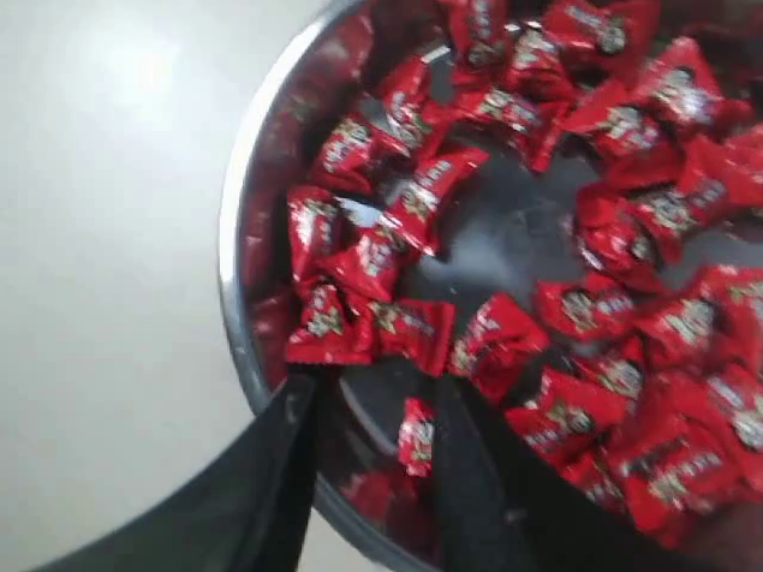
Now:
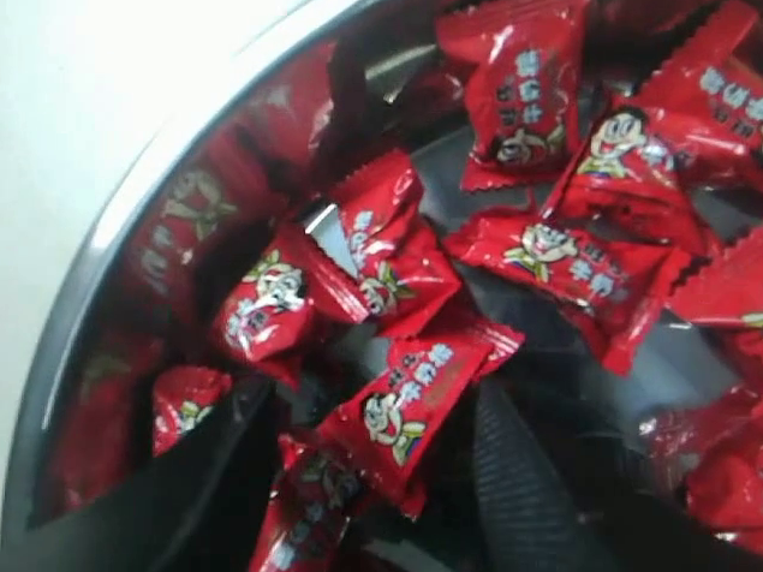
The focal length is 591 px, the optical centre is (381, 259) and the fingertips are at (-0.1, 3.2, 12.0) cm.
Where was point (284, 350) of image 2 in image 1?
[361, 165]
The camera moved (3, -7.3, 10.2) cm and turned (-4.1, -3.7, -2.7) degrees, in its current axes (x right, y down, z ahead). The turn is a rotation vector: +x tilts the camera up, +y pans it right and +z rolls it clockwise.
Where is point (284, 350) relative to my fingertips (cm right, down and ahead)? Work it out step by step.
Match in image 1: (361, 165)
Lens distortion: small
With the camera's turn undone = (361, 165) rotated by (4.1, 3.7, 2.7) degrees = (405, 121)
Shift in y = 121 − 350 = -229 px
Pixels from centre = 121 − 259 = -138 px
Depth = (focal length × move down − pixels from centre × move ahead) / shift = (591 × (-7.3) − (-138) × 10.2) / (-229) = (-4314.3 − (-1407.6)) / (-229) = -2906.7 / (-229) = 12.7 cm
Right of the camera = (x − centre x) × depth / focal length = (284 − 381) × 12.7 / 591 = -2.1 cm
Down from the camera = (y − centre y) × depth / focal length = (350 − 259) × 12.7 / 591 = 2.0 cm
From the fingertips = (right, down, depth) − fingertips = (-2.1, 2.0, 12.7) − (-0.1, 3.2, 12.0) = (-2.0, -1.2, 0.7) cm
Between the fingers? maybe
